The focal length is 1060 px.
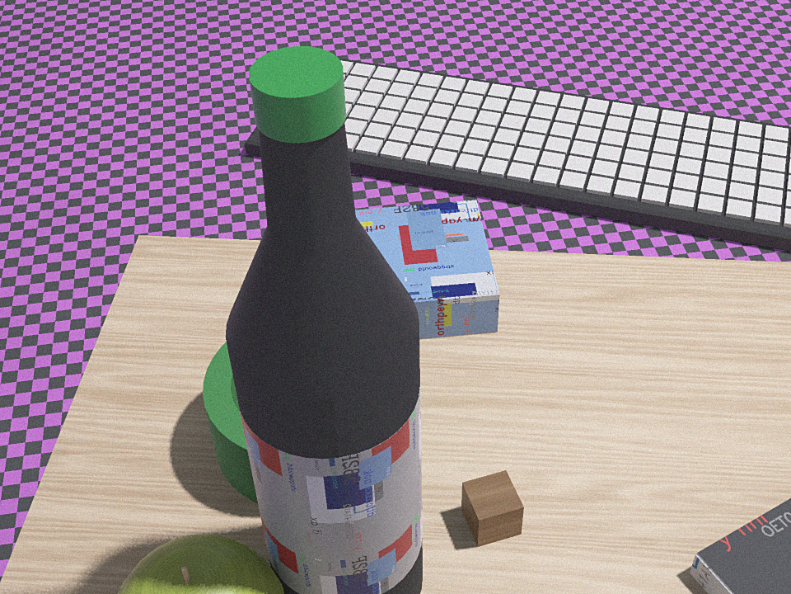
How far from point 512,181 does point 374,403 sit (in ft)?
1.266

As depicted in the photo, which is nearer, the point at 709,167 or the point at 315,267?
the point at 315,267

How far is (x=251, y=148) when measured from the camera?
80.1 cm

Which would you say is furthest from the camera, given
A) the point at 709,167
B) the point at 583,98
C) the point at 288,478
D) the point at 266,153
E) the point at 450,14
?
the point at 450,14

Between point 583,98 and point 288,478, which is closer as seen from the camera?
point 288,478

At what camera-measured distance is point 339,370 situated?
1.270 feet

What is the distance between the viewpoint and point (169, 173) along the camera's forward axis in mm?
795

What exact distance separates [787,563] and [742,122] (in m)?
0.381

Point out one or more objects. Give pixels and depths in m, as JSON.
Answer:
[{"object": "keyboard", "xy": [569, 153], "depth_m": 0.778}]

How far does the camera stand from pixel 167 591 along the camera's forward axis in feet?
1.514

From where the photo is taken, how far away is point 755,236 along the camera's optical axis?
2.344 ft

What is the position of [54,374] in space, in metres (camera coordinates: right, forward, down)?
(-0.209, 0.654, 0.047)

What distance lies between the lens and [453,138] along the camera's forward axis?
78.9 centimetres

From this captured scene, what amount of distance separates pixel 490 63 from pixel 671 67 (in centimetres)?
14.9

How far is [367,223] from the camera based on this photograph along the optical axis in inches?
27.37

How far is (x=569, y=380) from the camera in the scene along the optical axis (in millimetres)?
639

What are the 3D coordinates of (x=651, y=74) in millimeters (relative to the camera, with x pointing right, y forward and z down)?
(210, 874, -183)

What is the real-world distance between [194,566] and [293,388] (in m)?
0.128
